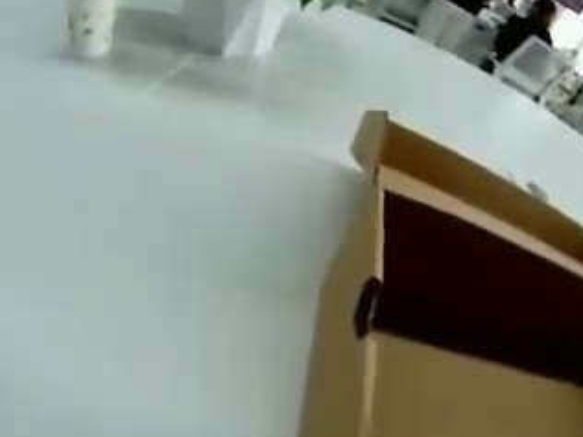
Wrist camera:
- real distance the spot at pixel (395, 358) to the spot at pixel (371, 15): 3.31 meters.
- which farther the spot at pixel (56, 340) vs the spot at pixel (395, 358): The spot at pixel (395, 358).
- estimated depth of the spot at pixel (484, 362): 0.24 meters.
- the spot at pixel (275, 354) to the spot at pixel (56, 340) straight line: 0.13 meters.
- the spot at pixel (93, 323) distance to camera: 0.20 meters.
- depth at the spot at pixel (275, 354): 0.21 meters.
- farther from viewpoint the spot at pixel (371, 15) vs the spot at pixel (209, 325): The spot at pixel (371, 15).
